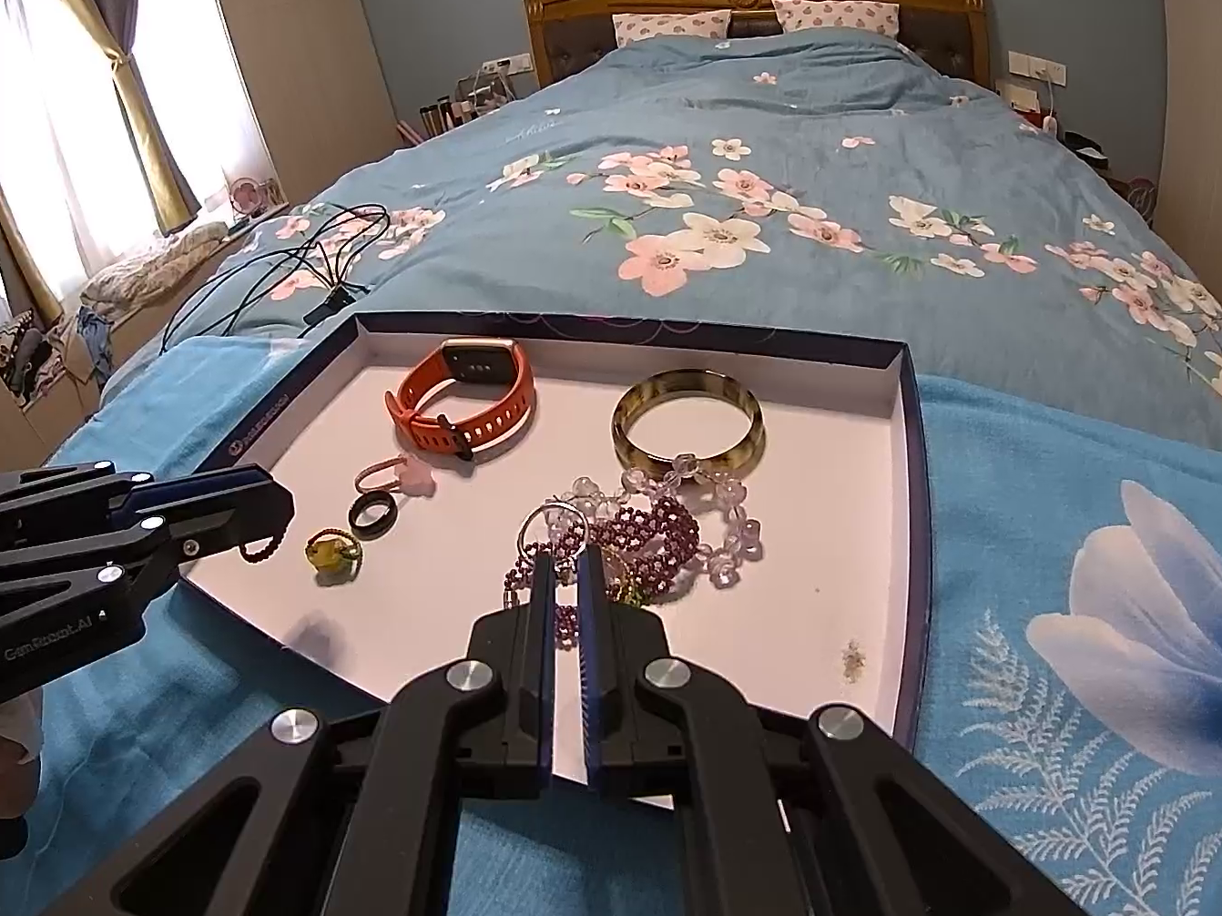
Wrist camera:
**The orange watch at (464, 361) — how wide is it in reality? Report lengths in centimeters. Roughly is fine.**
7 centimeters

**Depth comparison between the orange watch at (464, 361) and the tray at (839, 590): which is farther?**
The orange watch

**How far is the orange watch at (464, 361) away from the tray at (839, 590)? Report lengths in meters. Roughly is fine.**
0.20 meters

